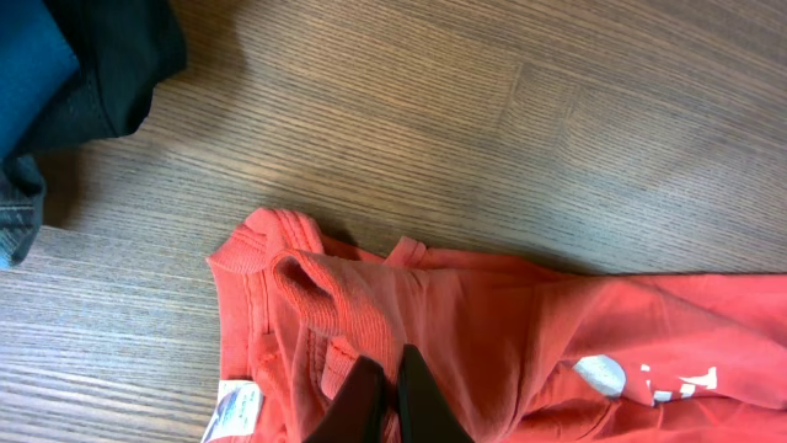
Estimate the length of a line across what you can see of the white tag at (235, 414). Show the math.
Real span ≈ 2.2 cm
Endpoints: (216, 408), (256, 421)
Span in pixels = √((256 - 216)² + (421 - 408)²) = 42 px
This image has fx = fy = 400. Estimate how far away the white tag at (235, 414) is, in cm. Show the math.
Depth = focal length · real span / span in pixels = 400 · 2.2 / 42 = 21.0 cm
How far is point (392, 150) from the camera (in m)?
0.207
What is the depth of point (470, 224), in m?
0.225
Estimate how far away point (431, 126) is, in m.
0.208
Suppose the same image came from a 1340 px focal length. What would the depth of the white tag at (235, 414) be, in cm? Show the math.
Depth = focal length · real span / span in pixels = 1340 · 2.2 / 42 = 70.2 cm
